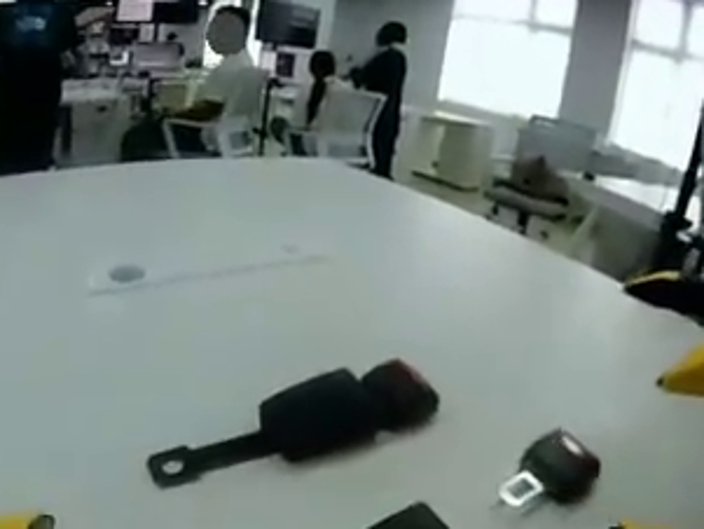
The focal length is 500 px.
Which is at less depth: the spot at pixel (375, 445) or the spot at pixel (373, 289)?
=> spot at pixel (375, 445)
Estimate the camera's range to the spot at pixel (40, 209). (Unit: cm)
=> 65.3
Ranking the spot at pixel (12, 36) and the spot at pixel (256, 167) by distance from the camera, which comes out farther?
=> spot at pixel (12, 36)
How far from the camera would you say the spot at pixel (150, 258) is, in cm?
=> 54.9
